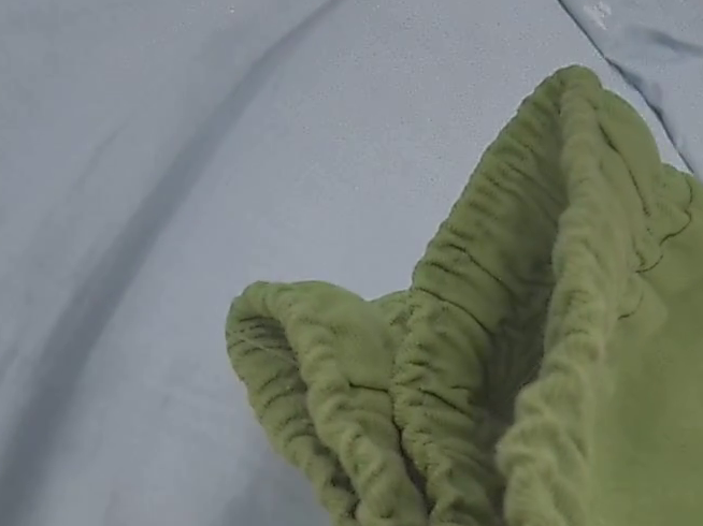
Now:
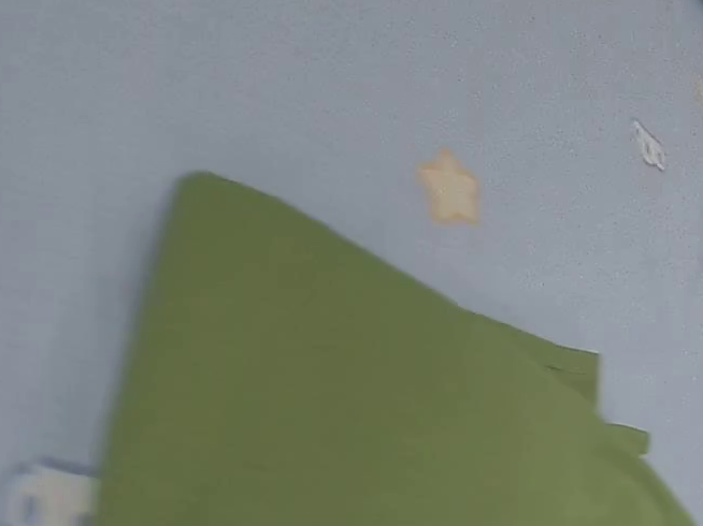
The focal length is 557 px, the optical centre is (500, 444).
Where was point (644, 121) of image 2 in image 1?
out of view
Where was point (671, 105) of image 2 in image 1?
out of view
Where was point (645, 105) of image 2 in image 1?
out of view
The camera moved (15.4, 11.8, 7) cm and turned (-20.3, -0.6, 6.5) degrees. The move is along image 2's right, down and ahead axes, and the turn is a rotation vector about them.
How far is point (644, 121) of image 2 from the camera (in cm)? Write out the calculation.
Match in image 1: out of view, so can't triangulate
Depth by eye ≈ 40.3 cm
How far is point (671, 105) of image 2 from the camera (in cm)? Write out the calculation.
Match in image 1: out of view, so can't triangulate
Depth by eye ≈ 44.7 cm
